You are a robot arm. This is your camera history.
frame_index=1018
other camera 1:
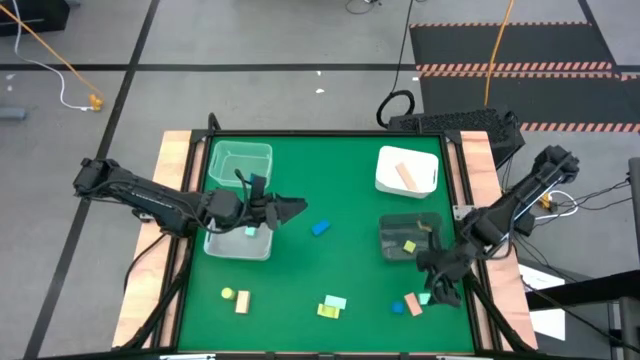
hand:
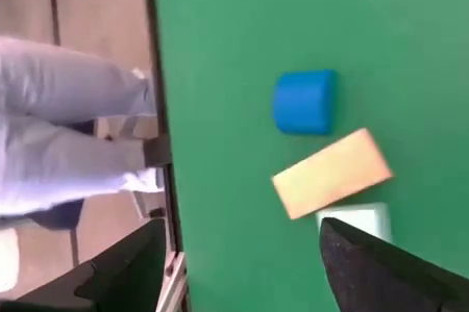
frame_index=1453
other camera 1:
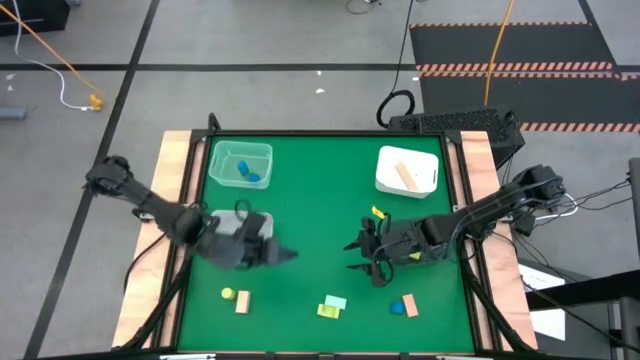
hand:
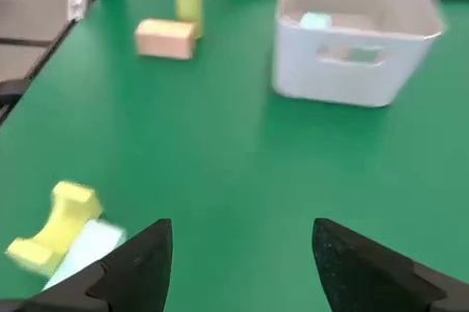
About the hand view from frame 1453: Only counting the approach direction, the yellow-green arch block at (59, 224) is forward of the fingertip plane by 0.12 m.
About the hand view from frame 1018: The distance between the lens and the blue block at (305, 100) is 0.20 m.
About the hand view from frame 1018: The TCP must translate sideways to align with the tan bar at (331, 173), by 0.06 m right.
